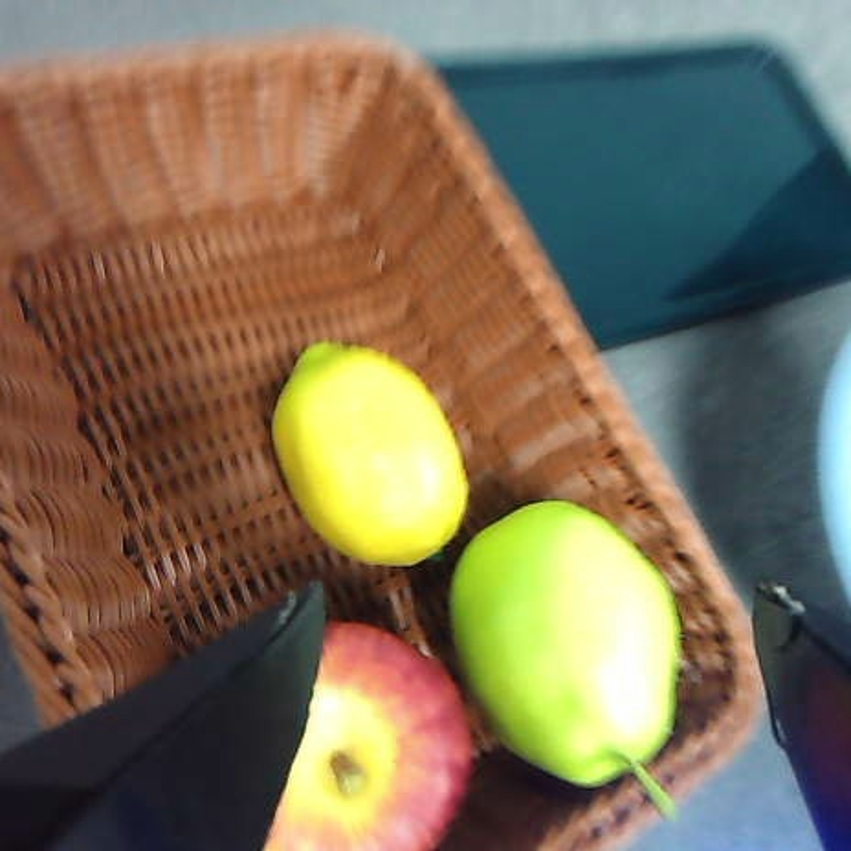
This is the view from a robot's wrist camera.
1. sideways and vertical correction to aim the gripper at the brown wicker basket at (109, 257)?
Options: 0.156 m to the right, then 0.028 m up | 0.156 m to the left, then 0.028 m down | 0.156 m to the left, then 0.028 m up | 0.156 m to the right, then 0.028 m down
0.156 m to the left, then 0.028 m up
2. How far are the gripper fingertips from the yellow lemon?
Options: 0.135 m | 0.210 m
0.135 m
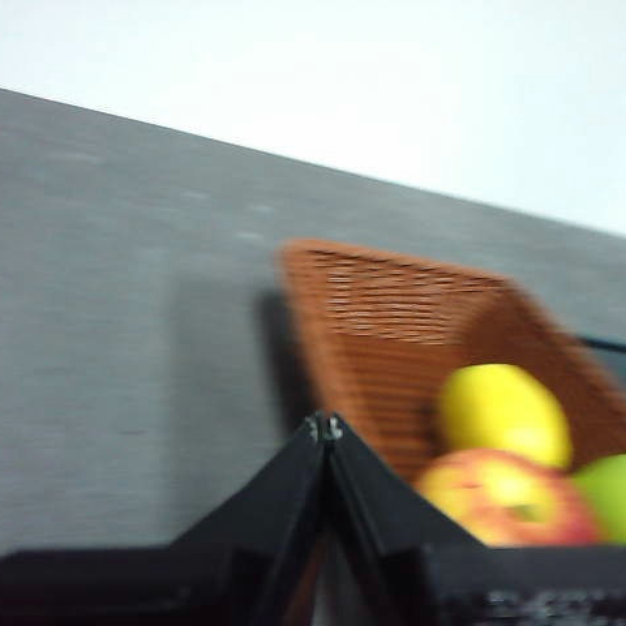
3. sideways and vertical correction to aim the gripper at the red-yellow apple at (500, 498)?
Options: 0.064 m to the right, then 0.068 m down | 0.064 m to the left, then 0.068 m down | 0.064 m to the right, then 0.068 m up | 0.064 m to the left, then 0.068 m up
0.064 m to the right, then 0.068 m down
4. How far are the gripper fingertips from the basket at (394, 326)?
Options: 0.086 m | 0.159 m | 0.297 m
0.297 m
